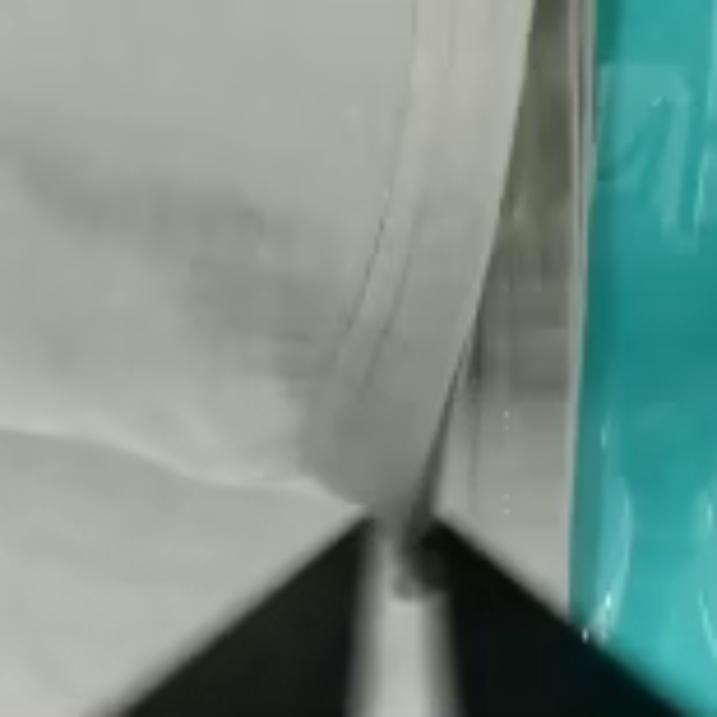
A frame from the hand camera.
> From where this photo was taken, how far away is the surface at column 534, row 659?
Estimated at 11.7 cm.
> Guess how far the surface at column 80, row 626 is from the lens.
Approximately 23.5 cm.
> Distance of the surface at column 478, row 668 from the lens?
Roughly 12.3 cm.
> How do the surface at column 53, row 594 and the surface at column 483, row 622 compare, which is closer to the camera?
The surface at column 483, row 622.
> Estimate the camera's range to the surface at column 164, row 562.
Estimated at 22.5 cm.
> Depth estimate for the surface at column 191, row 562, please.
Its depth is about 22.4 cm.
